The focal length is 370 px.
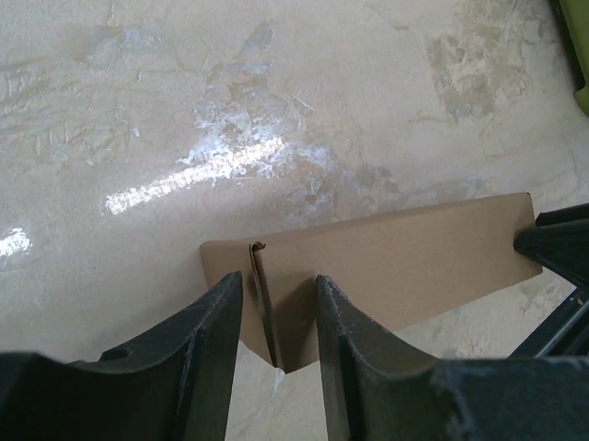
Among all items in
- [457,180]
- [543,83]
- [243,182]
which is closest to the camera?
[243,182]

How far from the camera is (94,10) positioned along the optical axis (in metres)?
0.207

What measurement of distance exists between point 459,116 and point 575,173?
18.7 cm

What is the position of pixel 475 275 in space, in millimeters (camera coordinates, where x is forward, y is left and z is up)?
(194, -97, -29)

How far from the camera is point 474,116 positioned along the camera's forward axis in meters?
0.338

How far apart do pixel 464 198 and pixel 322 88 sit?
16.2cm

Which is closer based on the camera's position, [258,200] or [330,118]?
[258,200]

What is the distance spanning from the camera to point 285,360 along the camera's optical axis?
0.141m

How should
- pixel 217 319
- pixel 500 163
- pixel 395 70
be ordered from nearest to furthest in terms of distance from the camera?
pixel 217 319 < pixel 395 70 < pixel 500 163

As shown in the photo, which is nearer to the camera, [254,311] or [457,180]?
[254,311]

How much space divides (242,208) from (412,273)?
11.5cm

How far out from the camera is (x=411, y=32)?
0.312 m

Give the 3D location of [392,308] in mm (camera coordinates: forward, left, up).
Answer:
(167, -45, -40)

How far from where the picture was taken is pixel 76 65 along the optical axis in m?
0.202

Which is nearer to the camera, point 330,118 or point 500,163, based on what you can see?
point 330,118

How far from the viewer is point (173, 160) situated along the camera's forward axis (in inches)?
8.66

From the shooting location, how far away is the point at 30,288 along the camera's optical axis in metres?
0.185

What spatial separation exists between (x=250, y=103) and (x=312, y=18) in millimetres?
87

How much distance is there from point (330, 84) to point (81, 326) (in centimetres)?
22.5

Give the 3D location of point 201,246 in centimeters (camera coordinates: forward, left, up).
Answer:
(22.1, 5.6, -1.6)

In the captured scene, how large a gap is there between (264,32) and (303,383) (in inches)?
9.52

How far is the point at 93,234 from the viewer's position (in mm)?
199

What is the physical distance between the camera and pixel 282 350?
140 millimetres
